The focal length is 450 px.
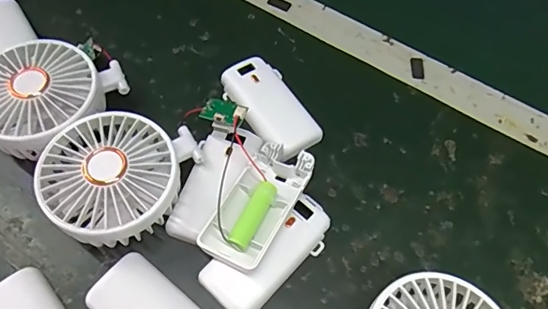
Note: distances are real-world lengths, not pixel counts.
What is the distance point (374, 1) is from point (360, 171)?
0.726 ft

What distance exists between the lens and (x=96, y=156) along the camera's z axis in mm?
286

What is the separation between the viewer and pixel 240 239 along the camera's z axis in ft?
0.926

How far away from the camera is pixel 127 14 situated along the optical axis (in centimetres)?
41.4

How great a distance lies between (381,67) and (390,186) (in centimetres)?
11.6

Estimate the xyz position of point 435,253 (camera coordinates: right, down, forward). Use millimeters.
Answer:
(114, 70, 315)

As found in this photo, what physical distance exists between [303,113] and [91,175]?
16.4 centimetres

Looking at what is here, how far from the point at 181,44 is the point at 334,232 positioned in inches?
8.30

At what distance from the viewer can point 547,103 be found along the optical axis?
0.446 m

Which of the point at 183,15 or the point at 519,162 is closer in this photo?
the point at 519,162

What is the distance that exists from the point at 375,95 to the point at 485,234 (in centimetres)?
13.9

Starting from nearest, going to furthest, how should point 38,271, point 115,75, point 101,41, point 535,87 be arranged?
point 38,271 < point 115,75 < point 101,41 < point 535,87

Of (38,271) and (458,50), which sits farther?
(458,50)

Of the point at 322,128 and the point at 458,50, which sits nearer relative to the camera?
the point at 322,128

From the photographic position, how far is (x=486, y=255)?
0.317 metres

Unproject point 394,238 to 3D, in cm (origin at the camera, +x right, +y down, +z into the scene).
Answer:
(8.6, 5.9, 31.9)

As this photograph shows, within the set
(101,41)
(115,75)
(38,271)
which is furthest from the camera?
(101,41)

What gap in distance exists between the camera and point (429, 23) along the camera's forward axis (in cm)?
47.0

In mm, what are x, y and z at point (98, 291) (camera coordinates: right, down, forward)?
(-109, 85, 278)

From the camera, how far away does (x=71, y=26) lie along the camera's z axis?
1.313ft

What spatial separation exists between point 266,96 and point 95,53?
0.144m

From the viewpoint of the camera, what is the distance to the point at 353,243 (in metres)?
0.315

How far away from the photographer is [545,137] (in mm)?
369
